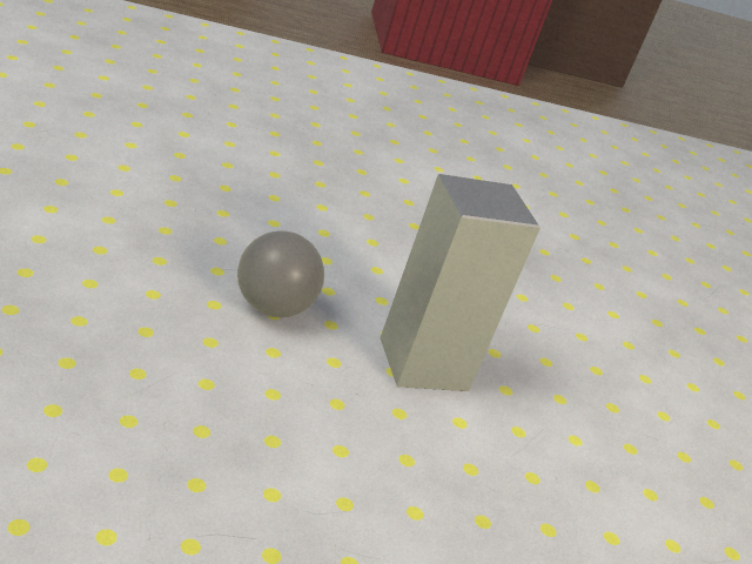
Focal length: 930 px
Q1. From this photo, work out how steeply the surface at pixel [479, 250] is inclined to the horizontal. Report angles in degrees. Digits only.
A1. 90

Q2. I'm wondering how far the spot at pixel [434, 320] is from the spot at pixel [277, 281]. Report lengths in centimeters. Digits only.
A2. 7.6

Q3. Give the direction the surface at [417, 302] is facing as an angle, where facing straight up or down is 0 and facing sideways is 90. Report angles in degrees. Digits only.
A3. 90

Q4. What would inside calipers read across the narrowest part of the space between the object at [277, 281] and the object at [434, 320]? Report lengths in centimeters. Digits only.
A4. 3.6

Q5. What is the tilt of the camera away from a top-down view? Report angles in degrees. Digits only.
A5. 58

